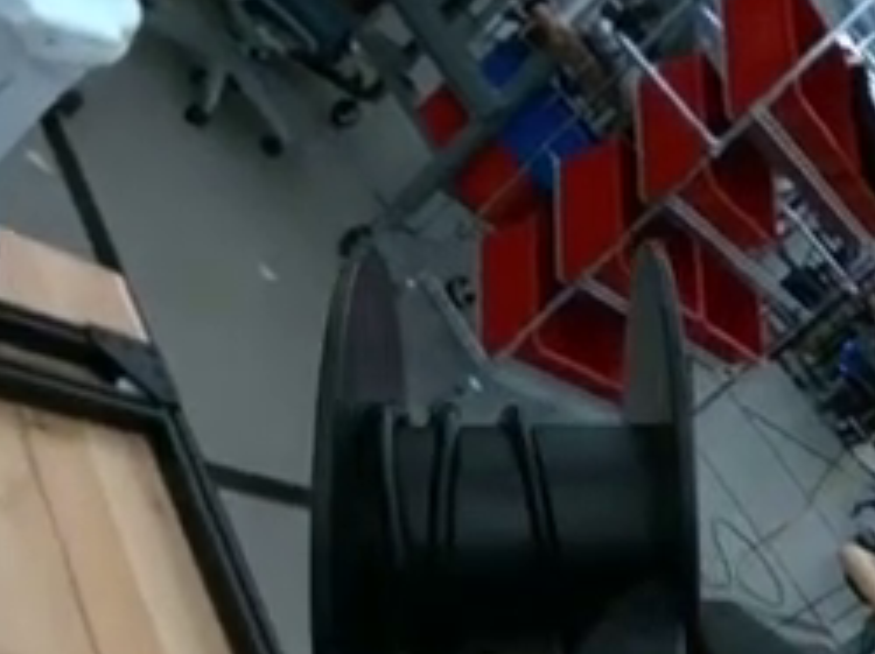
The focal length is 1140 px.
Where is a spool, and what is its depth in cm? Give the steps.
Location: (491, 522)
Endpoints: (313, 556), (694, 556)
Span in pixels = 694 - 313 = 381 px
Actual span ≈ 3.9 cm
Distance from the camera = focal length · actual span / span in pixels = 1140 · 3.9 / 381 = 11.7 cm
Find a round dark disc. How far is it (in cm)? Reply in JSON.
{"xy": [358, 375], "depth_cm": 12.4}
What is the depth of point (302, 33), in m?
3.48
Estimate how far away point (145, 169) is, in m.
2.92
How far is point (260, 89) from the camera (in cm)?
380.0
